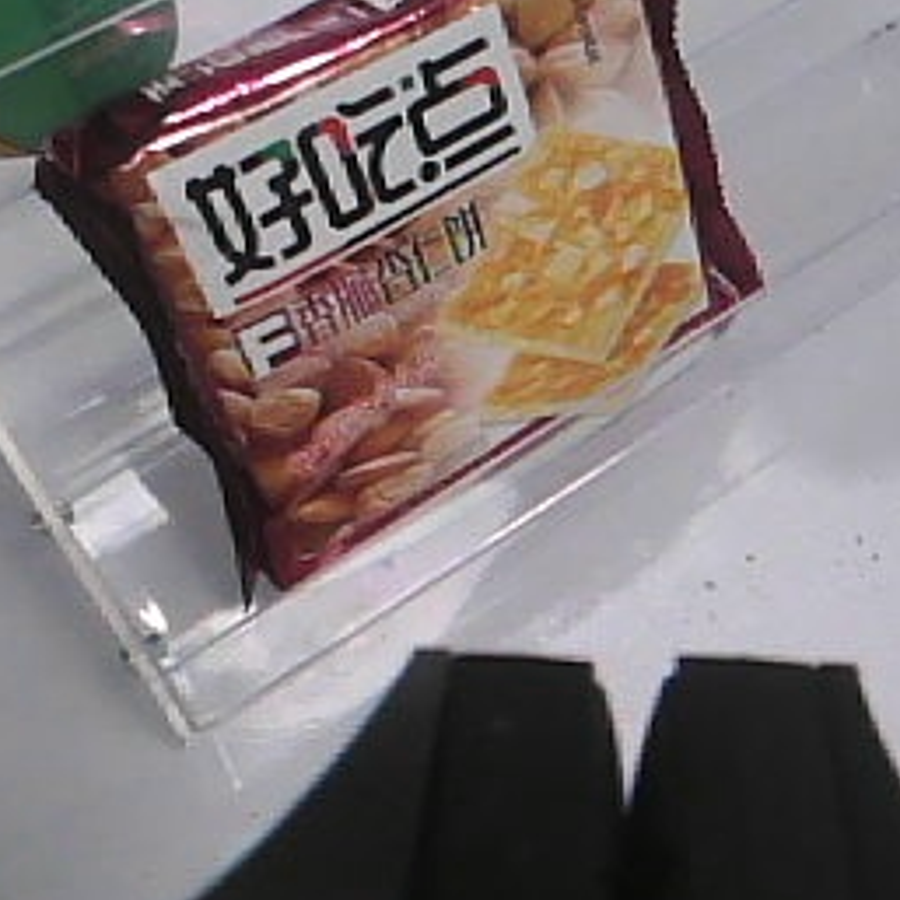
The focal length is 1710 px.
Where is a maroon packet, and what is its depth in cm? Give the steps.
Pixel: (411, 225)
Edges: (160, 364), (692, 89)
Apparent size = √((692 - 160)² + (364 - 89)²) = 599 px
Physical size ≈ 13.6 cm
Distance from the camera = focal length · physical size / apparent size = 1710 · 13.6 / 599 = 38.8 cm
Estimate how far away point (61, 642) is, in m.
0.409
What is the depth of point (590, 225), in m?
0.393
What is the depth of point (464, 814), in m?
0.095
